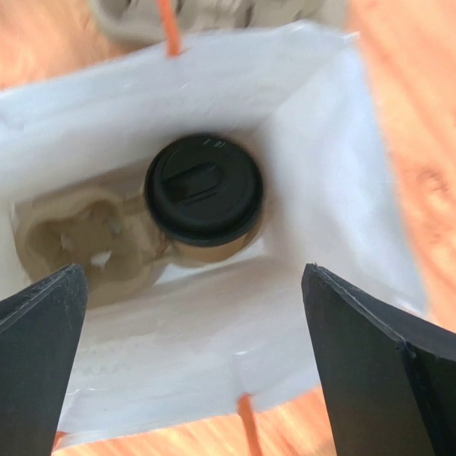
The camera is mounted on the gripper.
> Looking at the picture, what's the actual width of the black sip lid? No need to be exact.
roughly 3 in
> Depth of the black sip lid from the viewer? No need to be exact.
roughly 12 in
